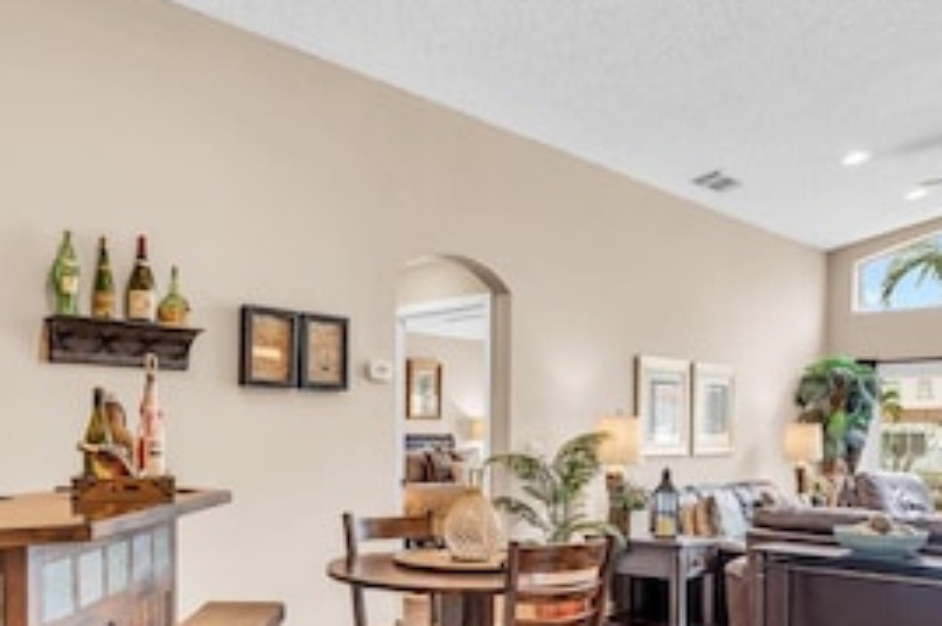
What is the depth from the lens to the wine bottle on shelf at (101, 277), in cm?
377.4
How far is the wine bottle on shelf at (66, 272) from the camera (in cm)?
369.1
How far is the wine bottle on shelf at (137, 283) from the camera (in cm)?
389.3
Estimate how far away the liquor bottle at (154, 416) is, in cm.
242.6
